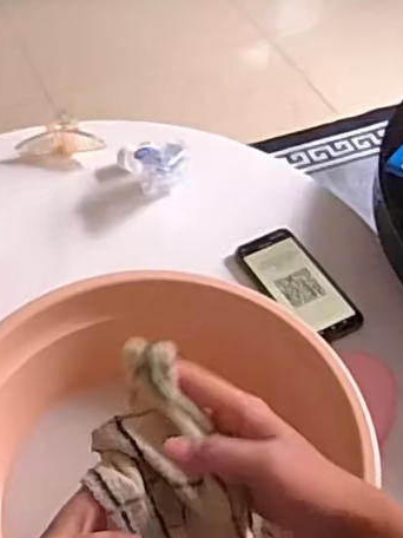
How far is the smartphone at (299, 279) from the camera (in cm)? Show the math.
Opposite edges: (255, 238), (342, 337)
Actual size across the line of sight ≈ 15.5 cm
Size in pixels = √((342 - 255)² + (337 - 238)²) = 132 px
Focal length ≈ 700 px
Depth = focal length · actual size / size in pixels = 700 · 15.5 / 132 = 82.2 cm
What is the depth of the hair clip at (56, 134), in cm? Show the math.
Opposite edges: (16, 145), (106, 144)
Actual size across the line of sight ≈ 12.6 cm
Size in pixels = √((106 - 16)² + (145 - 144)²) = 90 px
Depth = focal length · actual size / size in pixels = 700 · 12.6 / 90 = 98.0 cm
